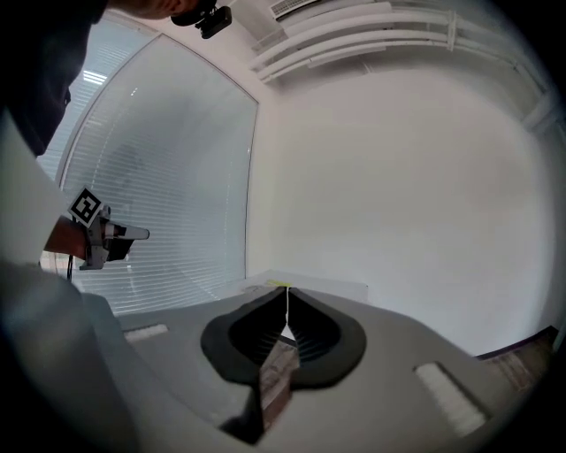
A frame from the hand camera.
Tell me how far into the scene the table at (332, 287) sits, measured from the camera. [cm]

72.6 centimeters

What distance separates point (183, 246) from the camera? [cm]

62.5 centimeters

distance camera point (369, 204)
[cm]

71.9 centimeters

Depth-wise, which is further back, point (191, 230) or point (282, 102)?

Point (282, 102)

Ranking point (258, 138) and point (351, 261) by distance from the camera, which comes out farther?

Point (258, 138)

Tell me the distance from the viewpoint to point (179, 126). [cm]

53.0 centimeters

I want to know how far point (282, 102) is from the table at (332, 287). [cm]

179.4 centimeters

